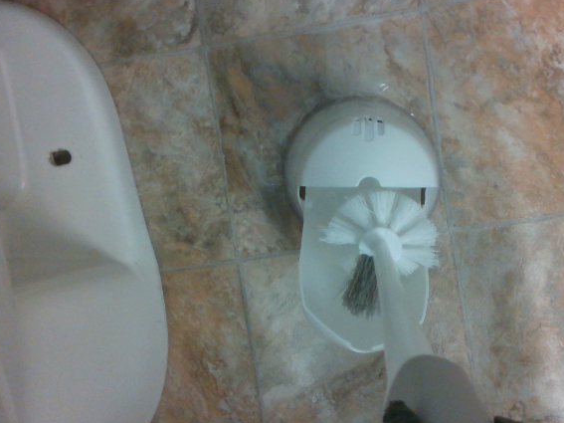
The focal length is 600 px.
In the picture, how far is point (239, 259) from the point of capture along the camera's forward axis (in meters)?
0.56

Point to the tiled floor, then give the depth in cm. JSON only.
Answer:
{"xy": [535, 111], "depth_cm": 52.0}

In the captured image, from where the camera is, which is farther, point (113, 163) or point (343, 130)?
point (113, 163)

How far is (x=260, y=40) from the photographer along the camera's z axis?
0.54 meters

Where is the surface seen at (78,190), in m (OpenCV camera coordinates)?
(-0.185, -0.019, 0.556)

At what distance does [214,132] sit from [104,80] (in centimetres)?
11.2

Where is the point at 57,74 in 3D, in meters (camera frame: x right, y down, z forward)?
(-0.201, -0.123, 0.547)

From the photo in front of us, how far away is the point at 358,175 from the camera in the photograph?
36.8cm

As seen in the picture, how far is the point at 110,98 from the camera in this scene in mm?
561

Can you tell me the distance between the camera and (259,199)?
1.826 feet

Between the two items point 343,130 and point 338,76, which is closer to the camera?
point 343,130

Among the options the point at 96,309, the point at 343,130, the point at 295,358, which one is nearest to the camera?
the point at 343,130

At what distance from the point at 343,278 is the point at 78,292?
21.7 cm

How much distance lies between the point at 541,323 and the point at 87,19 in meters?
0.49

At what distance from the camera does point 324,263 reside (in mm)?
434

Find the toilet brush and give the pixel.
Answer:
(383,230)

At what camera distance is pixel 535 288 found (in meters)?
0.53

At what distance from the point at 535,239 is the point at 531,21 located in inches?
7.41

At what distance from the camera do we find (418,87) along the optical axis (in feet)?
1.74
